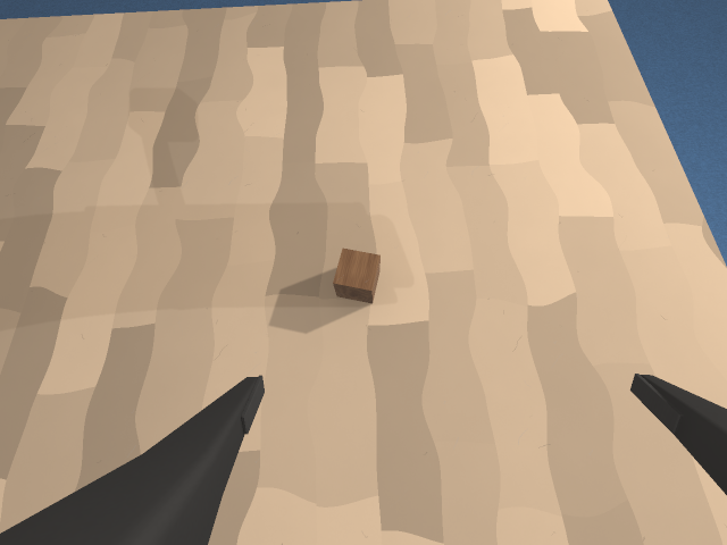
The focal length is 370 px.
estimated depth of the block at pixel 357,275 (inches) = 8.0
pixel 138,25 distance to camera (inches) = 13.0
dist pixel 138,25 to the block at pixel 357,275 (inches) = 12.6
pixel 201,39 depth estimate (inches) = 12.6
